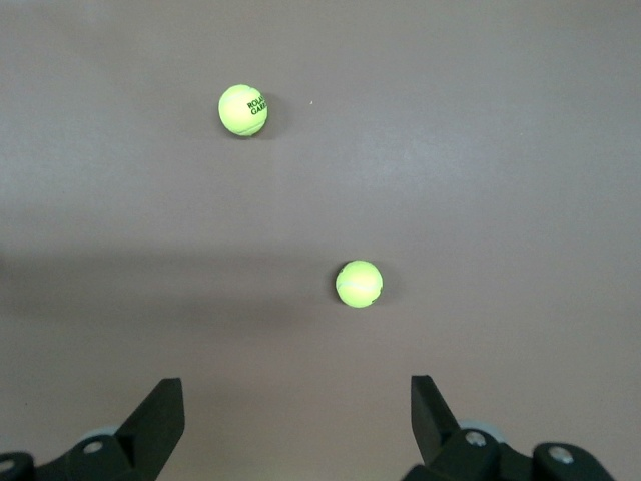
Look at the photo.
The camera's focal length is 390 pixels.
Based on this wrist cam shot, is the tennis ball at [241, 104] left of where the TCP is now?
yes

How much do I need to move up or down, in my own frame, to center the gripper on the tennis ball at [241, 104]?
up by 20.2 centimetres

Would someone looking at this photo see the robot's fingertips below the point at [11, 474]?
no

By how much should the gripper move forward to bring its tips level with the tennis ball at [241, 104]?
38.4 centimetres

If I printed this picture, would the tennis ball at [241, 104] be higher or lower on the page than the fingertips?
higher

